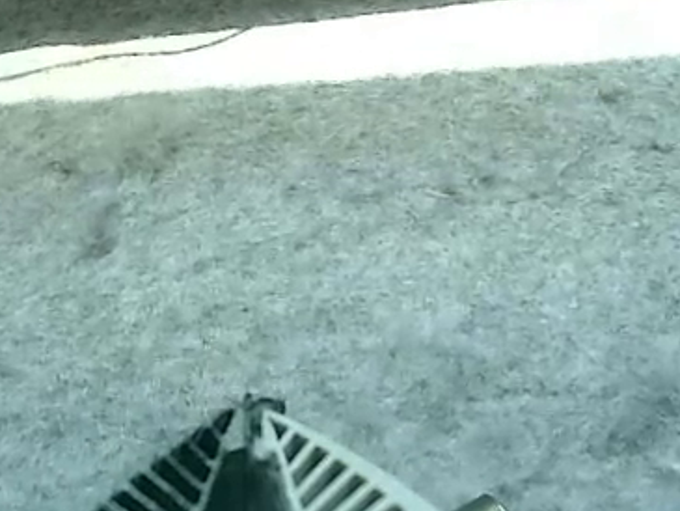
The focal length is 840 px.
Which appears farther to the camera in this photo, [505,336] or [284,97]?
[284,97]

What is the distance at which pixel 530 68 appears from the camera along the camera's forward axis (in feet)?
1.078

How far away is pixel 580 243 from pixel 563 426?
0.219 feet

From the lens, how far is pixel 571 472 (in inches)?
8.51

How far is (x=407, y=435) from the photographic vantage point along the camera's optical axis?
0.226 metres

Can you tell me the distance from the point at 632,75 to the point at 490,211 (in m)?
0.089

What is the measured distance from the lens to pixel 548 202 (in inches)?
11.04

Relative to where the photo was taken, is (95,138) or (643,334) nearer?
(643,334)

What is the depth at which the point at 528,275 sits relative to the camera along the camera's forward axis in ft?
0.855

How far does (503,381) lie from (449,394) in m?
0.016

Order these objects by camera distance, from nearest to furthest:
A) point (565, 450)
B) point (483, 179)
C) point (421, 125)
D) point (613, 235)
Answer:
point (565, 450), point (613, 235), point (483, 179), point (421, 125)

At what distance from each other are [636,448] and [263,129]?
173 mm

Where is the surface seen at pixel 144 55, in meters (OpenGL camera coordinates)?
(-0.082, 0.084, -0.354)

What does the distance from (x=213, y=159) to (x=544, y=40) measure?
0.140 m

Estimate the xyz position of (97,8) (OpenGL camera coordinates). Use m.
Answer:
(-0.110, 0.111, -0.381)

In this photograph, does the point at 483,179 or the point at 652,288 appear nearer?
the point at 652,288

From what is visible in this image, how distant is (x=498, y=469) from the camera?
21.8 cm

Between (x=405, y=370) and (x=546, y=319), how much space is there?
0.148ft

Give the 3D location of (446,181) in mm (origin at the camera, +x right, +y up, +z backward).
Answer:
(36, 25, -290)

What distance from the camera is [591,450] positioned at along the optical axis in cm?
22.0

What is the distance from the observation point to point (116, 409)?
0.237m

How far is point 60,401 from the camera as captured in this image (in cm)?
24.0

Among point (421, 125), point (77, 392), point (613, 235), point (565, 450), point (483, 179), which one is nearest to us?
point (565, 450)
